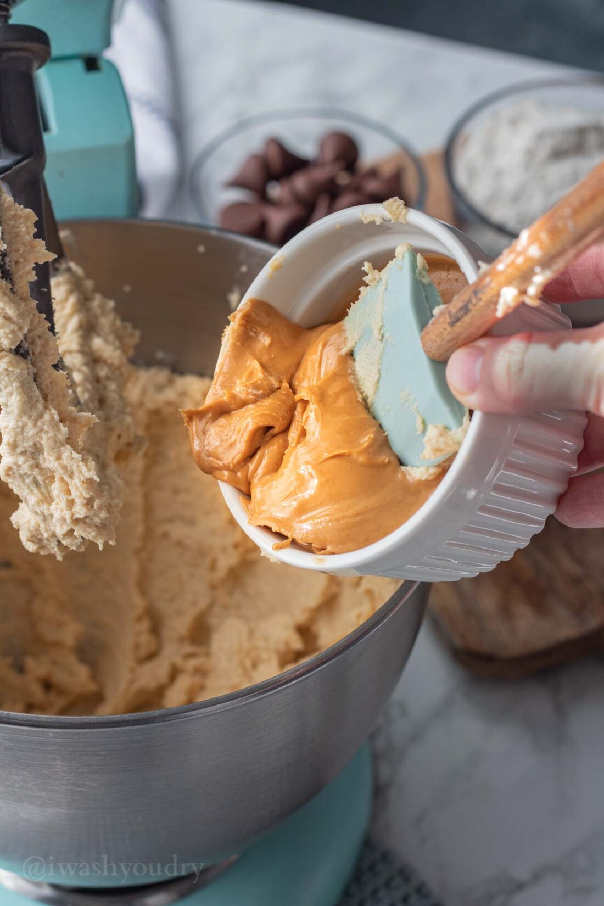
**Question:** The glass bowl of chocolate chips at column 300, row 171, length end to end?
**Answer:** 10.8 cm.

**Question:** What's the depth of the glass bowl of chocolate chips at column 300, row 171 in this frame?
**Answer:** 66.2 cm.

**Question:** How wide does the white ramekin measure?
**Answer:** 9.6 cm.

